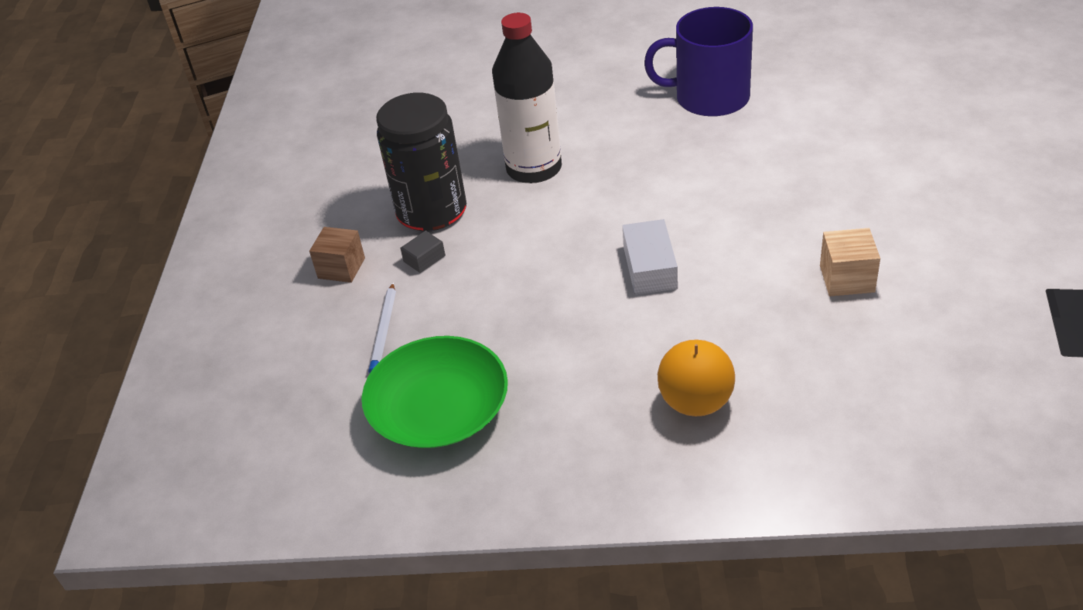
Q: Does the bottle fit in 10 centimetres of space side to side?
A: yes
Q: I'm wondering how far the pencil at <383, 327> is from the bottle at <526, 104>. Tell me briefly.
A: It's about 28.0 centimetres.
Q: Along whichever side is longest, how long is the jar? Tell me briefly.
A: It comes to about 14.3 centimetres.
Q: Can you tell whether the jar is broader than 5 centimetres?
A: yes
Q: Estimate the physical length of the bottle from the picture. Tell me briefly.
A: around 18.8 centimetres
